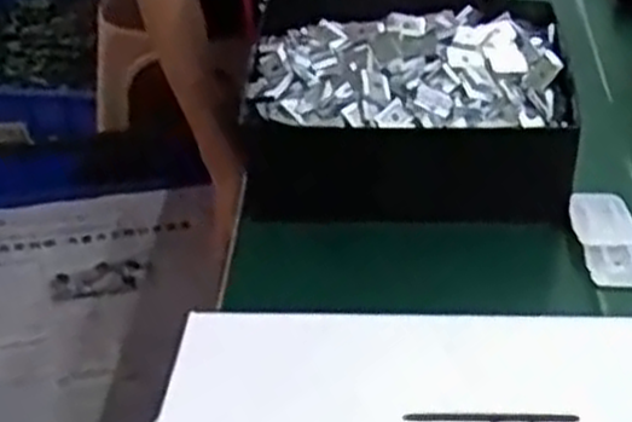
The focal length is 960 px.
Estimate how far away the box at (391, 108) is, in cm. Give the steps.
Edges: (246, 108), (576, 108)
Physical size ≈ 25.0 cm
Apparent size = 576 − 246 = 330 px
Depth = focal length × physical size ÷ apparent size = 960 × 25.0 ÷ 330 = 72.7 cm
